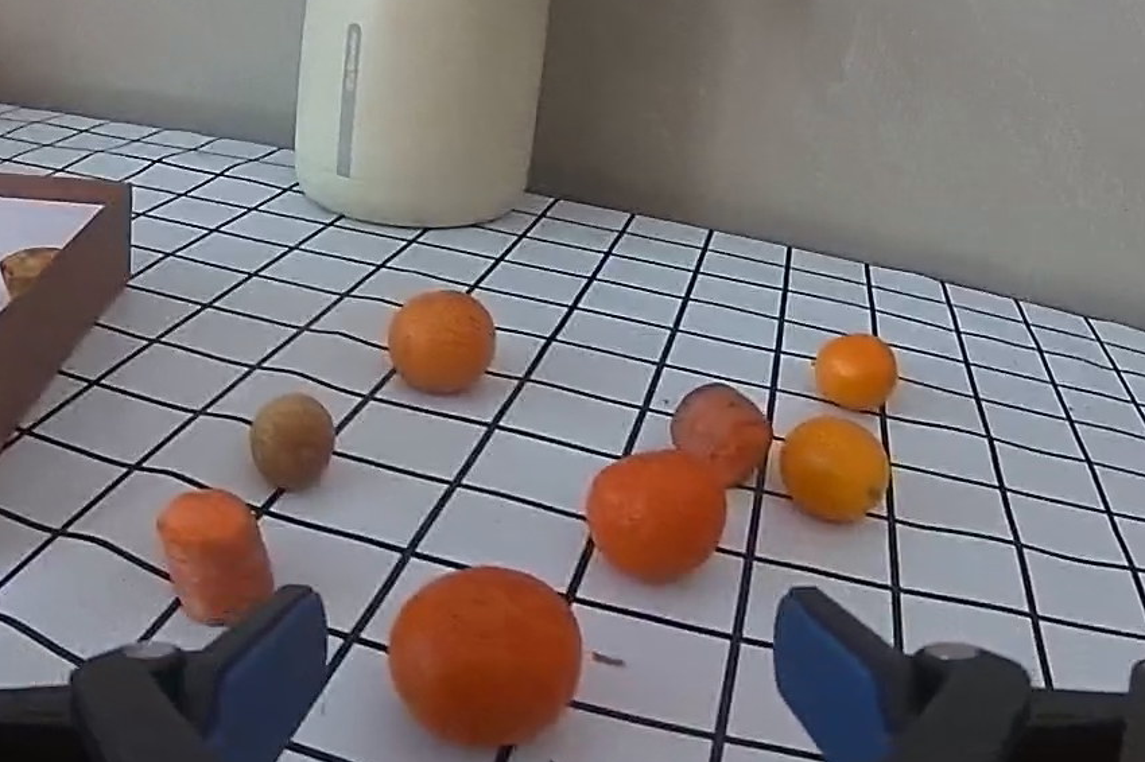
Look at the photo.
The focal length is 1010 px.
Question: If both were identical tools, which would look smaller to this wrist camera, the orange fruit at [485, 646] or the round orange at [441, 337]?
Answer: The round orange.

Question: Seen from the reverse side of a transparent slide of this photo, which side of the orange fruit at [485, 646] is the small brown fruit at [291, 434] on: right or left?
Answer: Right.

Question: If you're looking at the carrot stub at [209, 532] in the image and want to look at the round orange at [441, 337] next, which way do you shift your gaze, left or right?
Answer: Right.

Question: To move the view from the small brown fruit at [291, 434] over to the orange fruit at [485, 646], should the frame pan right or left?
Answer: Right.

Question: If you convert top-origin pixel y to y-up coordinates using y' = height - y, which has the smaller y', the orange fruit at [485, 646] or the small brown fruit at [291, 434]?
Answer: The orange fruit.

